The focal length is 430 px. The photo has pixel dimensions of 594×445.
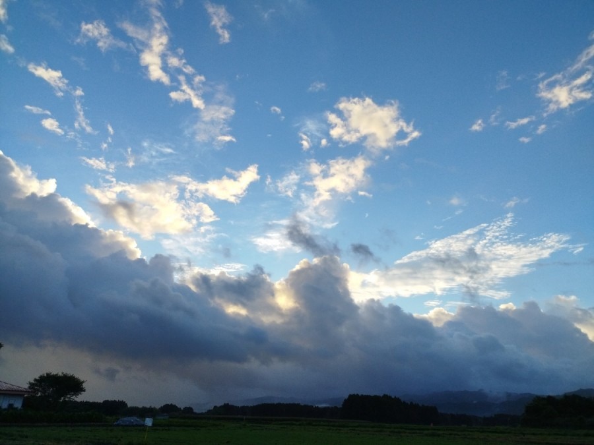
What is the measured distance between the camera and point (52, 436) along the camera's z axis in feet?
115

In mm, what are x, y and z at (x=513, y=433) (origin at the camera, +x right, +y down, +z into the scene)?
(39721, 38693, 79062)

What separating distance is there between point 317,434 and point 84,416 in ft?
118

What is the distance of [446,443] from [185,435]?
99.1ft

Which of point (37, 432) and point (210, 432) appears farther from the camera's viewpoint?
point (210, 432)

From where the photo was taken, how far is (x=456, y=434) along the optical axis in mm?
78250

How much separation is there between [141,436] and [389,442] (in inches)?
1115

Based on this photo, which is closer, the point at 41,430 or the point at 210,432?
the point at 41,430

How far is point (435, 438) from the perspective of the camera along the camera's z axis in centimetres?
6512

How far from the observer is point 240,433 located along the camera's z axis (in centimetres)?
5641

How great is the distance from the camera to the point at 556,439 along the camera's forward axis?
6159 cm

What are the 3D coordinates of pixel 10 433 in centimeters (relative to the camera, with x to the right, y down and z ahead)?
(-2325, 1716, 3506)

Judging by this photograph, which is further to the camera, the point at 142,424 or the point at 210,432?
the point at 142,424

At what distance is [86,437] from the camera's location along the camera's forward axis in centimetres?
3684

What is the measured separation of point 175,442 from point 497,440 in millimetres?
43356

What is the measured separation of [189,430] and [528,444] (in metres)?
44.3

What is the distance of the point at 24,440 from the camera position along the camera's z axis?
98.0 ft

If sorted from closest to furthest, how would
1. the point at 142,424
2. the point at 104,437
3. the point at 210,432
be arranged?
the point at 104,437 < the point at 210,432 < the point at 142,424

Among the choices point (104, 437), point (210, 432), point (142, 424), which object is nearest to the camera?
point (104, 437)

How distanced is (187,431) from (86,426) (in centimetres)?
1522

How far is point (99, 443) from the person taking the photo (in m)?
31.4

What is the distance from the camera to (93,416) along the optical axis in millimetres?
68375

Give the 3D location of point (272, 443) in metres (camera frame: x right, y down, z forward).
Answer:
(-2.39, 21.36, 41.69)
